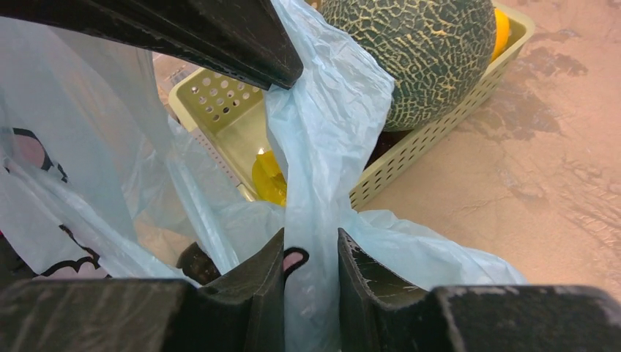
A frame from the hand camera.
the melon @ (428,38) left-right relation to gripper: Right
the melon @ (428,38) distance to camera: 7 in
fingertips → the basket @ (216,104): 10 in
